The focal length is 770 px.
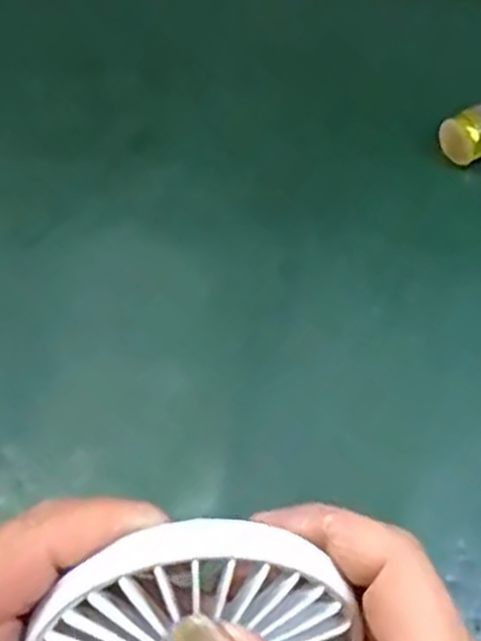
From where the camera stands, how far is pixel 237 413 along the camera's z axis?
310mm

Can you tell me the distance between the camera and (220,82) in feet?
1.379

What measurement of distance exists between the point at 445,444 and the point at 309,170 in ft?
0.501

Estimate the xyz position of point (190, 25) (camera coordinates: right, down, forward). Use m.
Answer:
(-0.030, -0.173, 0.439)

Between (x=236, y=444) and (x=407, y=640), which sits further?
(x=236, y=444)

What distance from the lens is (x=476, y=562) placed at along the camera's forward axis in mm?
281

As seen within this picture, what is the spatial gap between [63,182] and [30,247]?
3.9 cm

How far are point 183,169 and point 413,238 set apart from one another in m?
0.119

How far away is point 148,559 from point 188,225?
195 mm

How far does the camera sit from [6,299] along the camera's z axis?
33.7 cm

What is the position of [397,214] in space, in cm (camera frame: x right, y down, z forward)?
(7.7, -5.2, 37.0)

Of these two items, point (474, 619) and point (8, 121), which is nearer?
point (474, 619)

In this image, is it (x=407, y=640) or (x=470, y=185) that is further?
(x=470, y=185)

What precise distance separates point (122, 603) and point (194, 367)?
0.123m

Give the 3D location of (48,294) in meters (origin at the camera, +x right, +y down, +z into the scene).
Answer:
(-0.081, -0.012, 0.341)

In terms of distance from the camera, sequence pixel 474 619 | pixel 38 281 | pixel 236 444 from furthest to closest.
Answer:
pixel 38 281, pixel 236 444, pixel 474 619

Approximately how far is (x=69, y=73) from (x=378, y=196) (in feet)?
0.603

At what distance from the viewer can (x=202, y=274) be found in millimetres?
349

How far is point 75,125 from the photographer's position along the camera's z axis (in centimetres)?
39.6

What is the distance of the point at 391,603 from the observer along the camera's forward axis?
203 mm

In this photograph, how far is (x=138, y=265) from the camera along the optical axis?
35.3 centimetres

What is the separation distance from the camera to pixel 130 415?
309mm

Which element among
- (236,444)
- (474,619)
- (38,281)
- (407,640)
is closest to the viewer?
(407,640)
